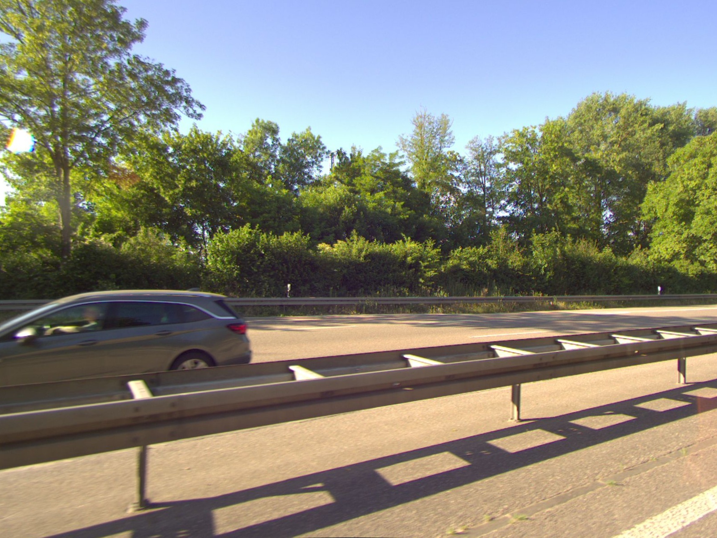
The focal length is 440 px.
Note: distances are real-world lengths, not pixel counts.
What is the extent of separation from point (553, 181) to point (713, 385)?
175 ft

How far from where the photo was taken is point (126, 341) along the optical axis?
6085 millimetres

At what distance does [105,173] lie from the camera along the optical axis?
18222 millimetres

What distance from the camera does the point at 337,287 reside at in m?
22.3

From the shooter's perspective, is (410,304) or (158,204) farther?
(158,204)

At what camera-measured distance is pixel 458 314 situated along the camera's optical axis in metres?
19.3

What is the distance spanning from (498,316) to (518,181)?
1659 inches

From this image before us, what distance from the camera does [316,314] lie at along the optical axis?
776 cm

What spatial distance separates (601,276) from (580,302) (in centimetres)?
685

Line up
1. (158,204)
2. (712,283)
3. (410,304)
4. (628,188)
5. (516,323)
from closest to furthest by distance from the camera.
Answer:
(516,323), (410,304), (158,204), (712,283), (628,188)

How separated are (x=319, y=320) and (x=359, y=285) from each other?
568 inches

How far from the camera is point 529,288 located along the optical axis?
27867 mm

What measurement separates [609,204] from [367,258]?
56.0 metres

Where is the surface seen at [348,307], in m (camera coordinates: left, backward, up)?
(0.45, -20.47, -1.73)

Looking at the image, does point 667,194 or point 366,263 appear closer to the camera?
point 366,263

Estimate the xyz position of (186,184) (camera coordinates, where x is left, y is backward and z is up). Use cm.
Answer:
(1106, -2830, 518)

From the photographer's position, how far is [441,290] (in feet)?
77.9

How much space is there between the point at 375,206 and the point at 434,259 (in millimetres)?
14678

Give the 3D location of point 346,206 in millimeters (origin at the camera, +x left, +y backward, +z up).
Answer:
(1028, -35958, 4904)

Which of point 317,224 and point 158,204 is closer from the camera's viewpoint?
point 158,204

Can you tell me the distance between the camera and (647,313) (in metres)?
21.9

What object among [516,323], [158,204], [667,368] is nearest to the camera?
[667,368]

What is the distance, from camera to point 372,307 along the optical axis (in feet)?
67.8
